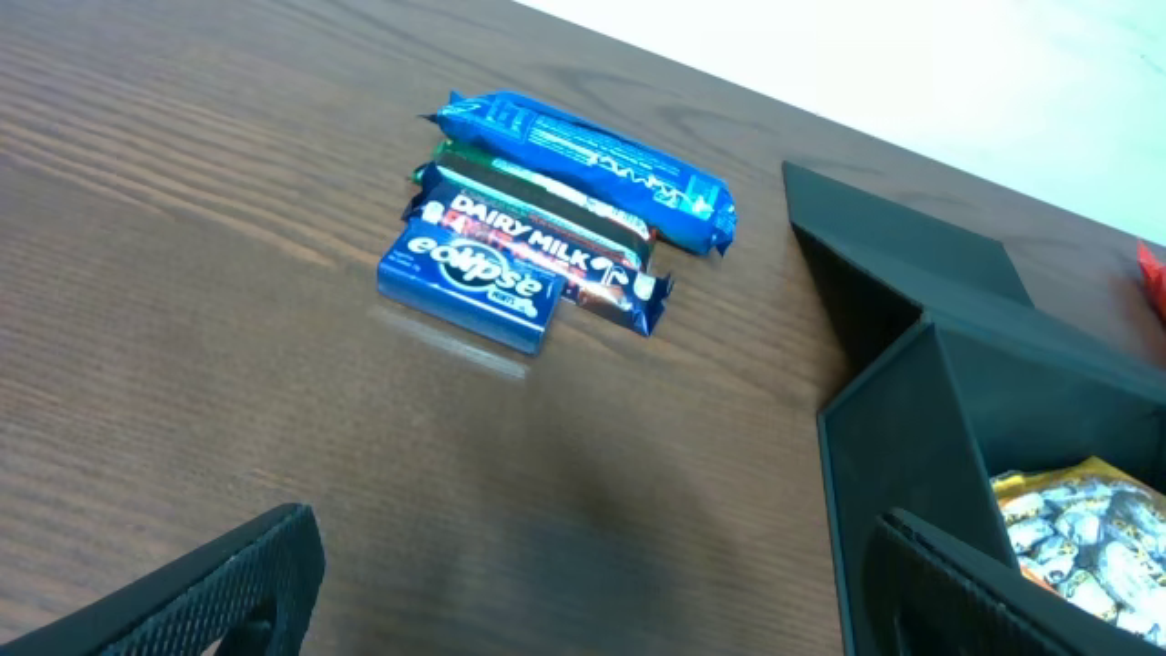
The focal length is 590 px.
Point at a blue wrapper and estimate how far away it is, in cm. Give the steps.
Pixel: (638, 179)
Edge pixels: (575, 189), (604, 128)
Size in pixels = √((604 − 575)² + (189 − 128)²) = 68 px
True size ≈ 4.0 cm
Depth = focal length × true size / size in pixels = 590 × 4.0 / 68 = 34.7 cm
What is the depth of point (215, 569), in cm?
7.1
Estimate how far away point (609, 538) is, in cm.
23.0
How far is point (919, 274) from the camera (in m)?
0.375
